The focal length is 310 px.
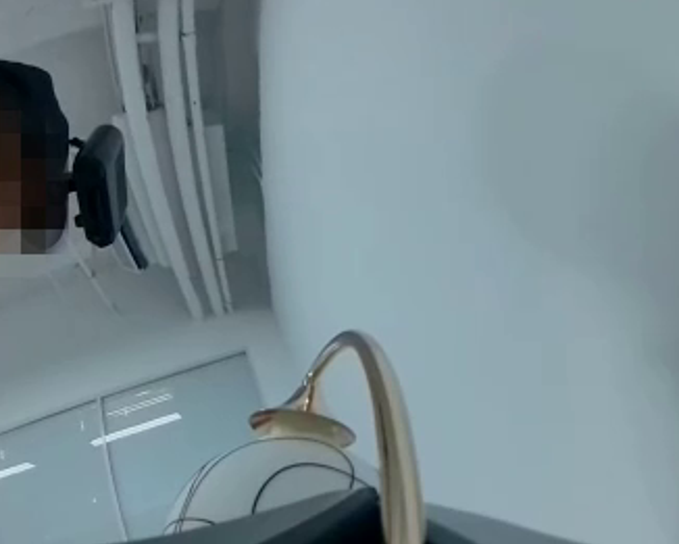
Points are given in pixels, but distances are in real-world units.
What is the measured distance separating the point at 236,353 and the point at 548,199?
2298 mm

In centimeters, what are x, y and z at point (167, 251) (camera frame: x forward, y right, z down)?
(190.3, -106.9, -15.7)

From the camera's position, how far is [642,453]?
21.0 centimetres

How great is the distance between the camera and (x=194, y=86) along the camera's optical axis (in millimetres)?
1317

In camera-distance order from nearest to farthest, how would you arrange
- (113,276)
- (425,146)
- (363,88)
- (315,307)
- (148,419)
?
1. (425,146)
2. (363,88)
3. (315,307)
4. (148,419)
5. (113,276)

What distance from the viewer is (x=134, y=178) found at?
156.8 centimetres

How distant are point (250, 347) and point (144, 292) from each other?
104.0 cm

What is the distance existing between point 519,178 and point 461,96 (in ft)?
0.484

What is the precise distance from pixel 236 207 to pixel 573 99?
227.3cm

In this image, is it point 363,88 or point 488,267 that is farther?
point 363,88

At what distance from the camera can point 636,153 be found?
0.679 ft

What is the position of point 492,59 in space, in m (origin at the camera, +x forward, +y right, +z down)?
(0.333, 0.174, -0.266)

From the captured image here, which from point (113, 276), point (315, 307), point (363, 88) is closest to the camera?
point (363, 88)

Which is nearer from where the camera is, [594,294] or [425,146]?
[594,294]

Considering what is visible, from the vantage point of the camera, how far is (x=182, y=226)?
6.071 feet

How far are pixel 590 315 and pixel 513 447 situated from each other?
27.0 centimetres

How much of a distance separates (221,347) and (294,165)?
163.0 centimetres

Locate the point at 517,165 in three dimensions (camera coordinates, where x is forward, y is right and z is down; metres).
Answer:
(0.337, 0.204, -0.133)

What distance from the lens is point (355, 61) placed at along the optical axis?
0.633 m

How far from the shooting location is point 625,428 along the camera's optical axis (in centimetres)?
23.1

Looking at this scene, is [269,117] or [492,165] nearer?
[492,165]

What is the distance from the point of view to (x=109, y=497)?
147.9 centimetres

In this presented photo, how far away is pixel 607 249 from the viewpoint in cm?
24.9
